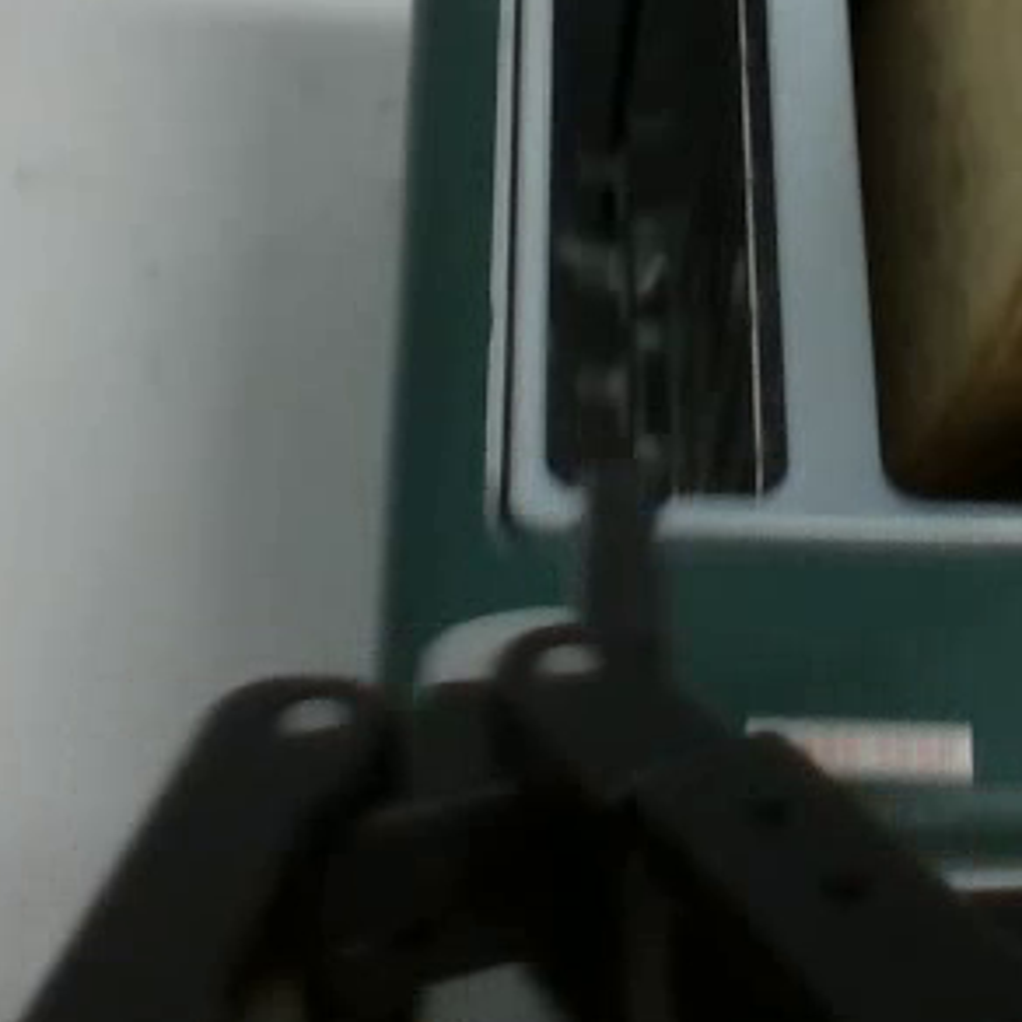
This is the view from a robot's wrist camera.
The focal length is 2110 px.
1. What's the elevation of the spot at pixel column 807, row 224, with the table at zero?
It's 17 cm up.
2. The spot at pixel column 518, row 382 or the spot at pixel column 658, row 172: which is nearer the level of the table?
It's the spot at pixel column 658, row 172.
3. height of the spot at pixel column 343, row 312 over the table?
It's 0 cm up.
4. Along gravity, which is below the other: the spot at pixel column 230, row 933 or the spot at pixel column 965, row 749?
It's the spot at pixel column 965, row 749.
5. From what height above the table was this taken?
It's 44 cm up.
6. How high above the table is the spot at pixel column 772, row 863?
Its height is 33 cm.
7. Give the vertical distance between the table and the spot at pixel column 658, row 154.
It's 8 cm up.
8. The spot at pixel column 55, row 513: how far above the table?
Its height is 0 cm.
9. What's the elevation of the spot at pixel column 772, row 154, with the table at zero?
It's 16 cm up.
